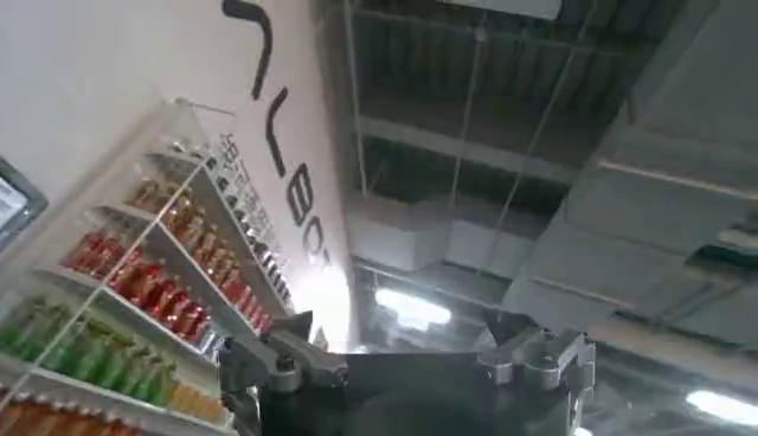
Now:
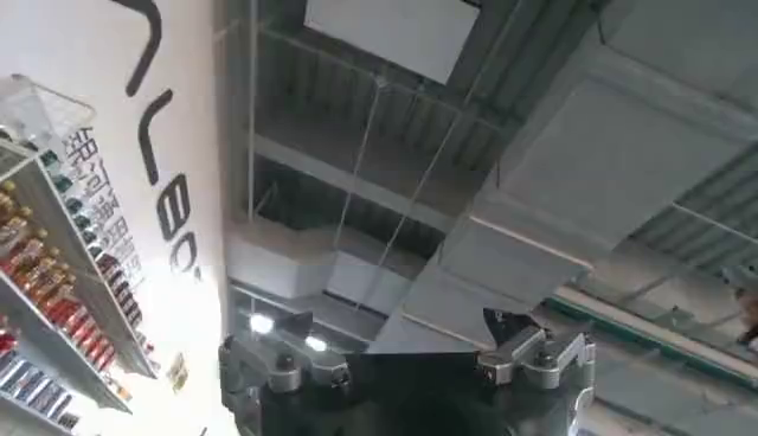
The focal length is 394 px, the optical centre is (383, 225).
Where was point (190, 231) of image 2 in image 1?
[315, 216]
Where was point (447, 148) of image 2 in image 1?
[560, 93]
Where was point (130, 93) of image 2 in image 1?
[255, 97]
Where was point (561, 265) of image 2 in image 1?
[723, 203]
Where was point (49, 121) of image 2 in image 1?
[204, 133]
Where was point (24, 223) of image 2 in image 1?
[201, 220]
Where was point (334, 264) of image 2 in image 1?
[450, 233]
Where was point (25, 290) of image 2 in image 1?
[209, 275]
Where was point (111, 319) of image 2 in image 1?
[268, 297]
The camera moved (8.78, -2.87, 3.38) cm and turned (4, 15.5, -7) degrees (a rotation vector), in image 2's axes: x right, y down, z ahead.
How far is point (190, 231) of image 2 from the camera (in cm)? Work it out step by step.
In image 1: (315, 216)
Lens distortion: small
Corrected for the turn = (315, 216) rotated by (-4, -15.5, 7) degrees = (197, 228)
Disparity in x = 197 − 190 = 7 px, too small to triangulate
Depth by eye ≈ 406.6 cm
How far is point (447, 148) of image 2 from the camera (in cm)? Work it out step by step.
In image 1: (560, 93)
Lens distortion: small
Corrected for the turn = (560, 93) rotated by (-4, -15.5, 7) degrees = (453, 146)
Disparity in x = 453 − 447 = 6 px, too small to triangulate
Depth by eye ≈ 408.8 cm
